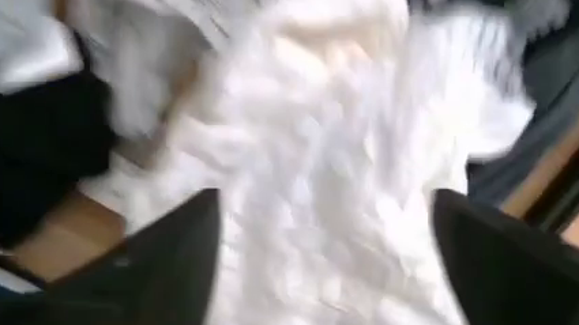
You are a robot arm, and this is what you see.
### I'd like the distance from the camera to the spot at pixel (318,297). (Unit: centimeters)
28.5

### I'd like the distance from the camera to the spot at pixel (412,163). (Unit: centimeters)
26.7

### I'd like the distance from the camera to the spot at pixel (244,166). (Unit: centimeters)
28.1

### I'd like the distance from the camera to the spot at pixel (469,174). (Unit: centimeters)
30.0

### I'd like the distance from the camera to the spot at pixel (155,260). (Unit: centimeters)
6.9

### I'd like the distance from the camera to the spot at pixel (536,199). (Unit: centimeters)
31.2

